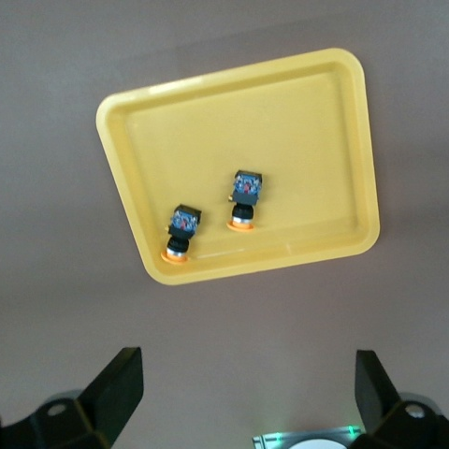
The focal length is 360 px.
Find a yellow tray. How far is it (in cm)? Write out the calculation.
Position in the image: (295, 122)
Opposite edges: (120, 197), (371, 145)
Span in pixels = √((371 − 120)² + (197 − 145)²) = 256 px
Physical span ≈ 33.7 cm
Depth = focal length × physical span ÷ span in pixels = 360 × 33.7 ÷ 256 = 47.4 cm
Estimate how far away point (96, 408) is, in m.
0.113
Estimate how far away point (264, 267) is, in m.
0.513
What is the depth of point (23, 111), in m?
0.473
